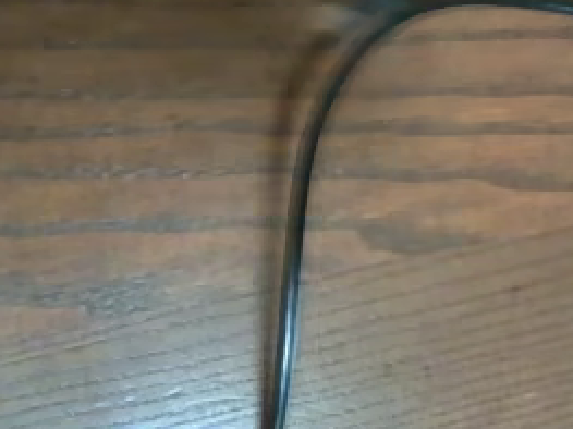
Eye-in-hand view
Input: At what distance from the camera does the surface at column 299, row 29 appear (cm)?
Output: 20.0 cm
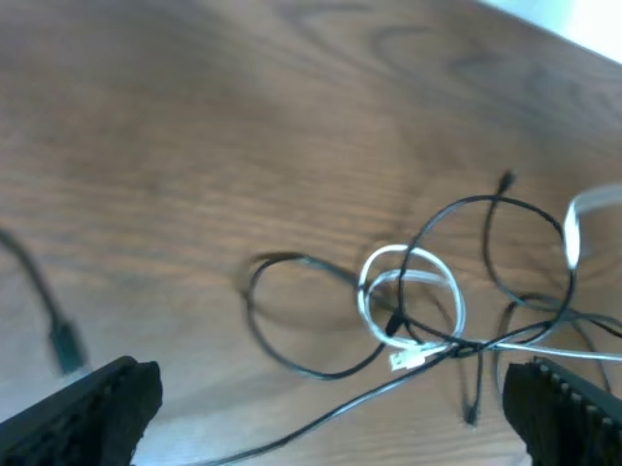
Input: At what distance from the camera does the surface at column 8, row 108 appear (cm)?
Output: 28.6 cm
